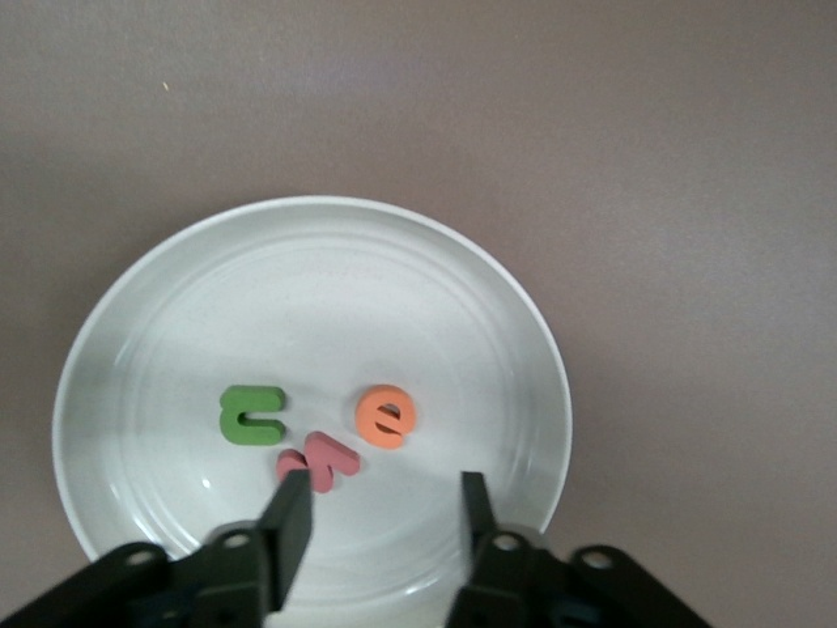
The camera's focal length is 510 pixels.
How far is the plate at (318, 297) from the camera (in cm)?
19.8
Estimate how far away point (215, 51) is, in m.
0.19
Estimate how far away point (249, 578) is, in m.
0.10
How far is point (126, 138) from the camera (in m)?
0.19
